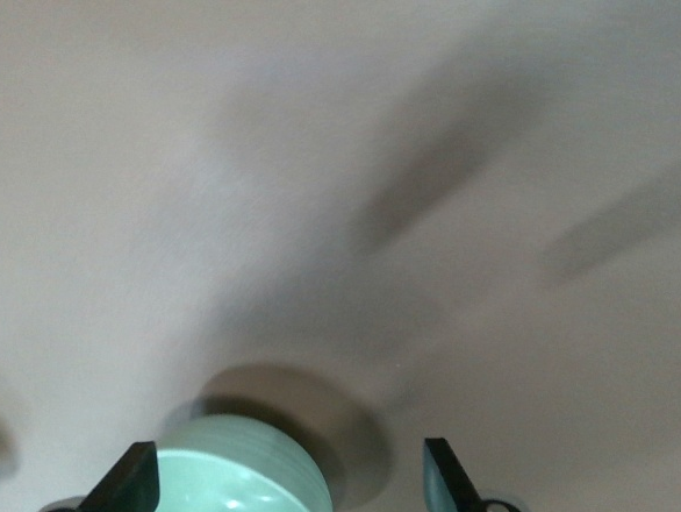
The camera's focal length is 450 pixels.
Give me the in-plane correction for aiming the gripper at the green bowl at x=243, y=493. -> 1.6 inches left; 3.9 inches down
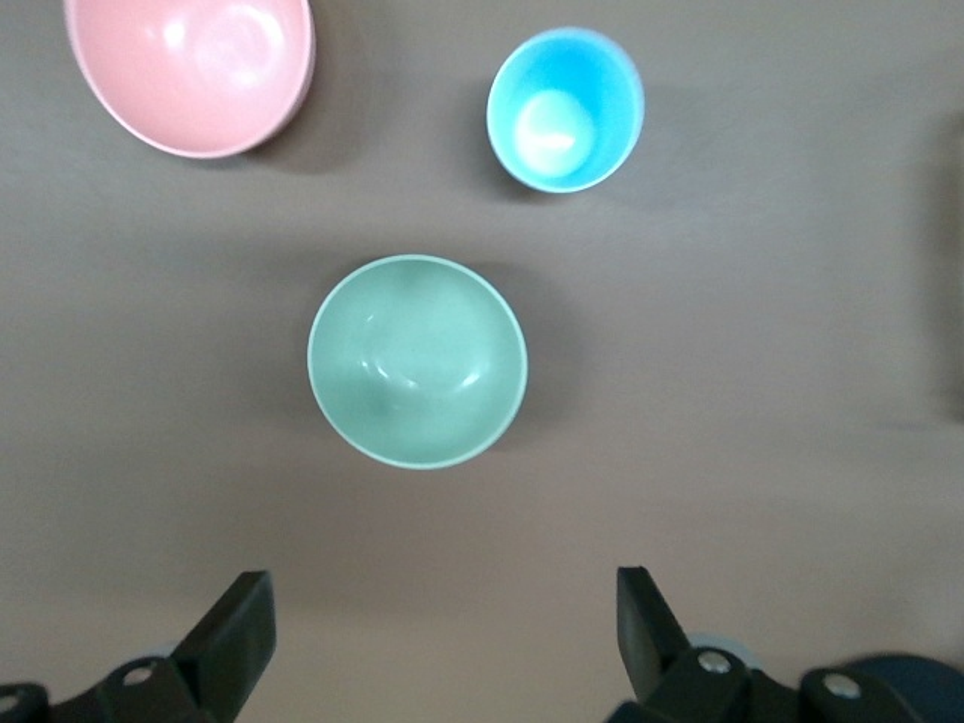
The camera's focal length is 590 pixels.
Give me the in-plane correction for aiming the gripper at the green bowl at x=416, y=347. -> 1.4 inches left; 1.7 inches up
